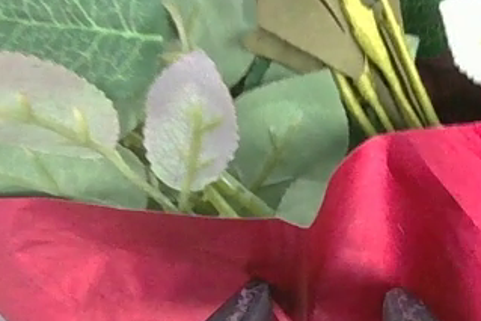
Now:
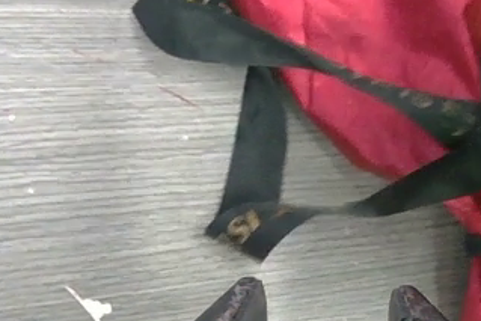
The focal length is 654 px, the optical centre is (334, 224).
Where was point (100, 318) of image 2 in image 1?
out of view
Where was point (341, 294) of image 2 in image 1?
out of view
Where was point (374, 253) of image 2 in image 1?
out of view
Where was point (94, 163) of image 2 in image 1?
out of view
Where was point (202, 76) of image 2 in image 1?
out of view
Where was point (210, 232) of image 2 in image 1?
out of view
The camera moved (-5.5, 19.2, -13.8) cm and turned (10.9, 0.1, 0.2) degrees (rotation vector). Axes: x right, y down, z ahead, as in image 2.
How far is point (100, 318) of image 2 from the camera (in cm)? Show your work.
Same point in image 1: out of view, so can't triangulate
Depth by eye ≈ 25.9 cm
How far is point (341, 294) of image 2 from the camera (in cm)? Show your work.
Same point in image 1: out of view, so can't triangulate
Depth by eye ≈ 28.8 cm
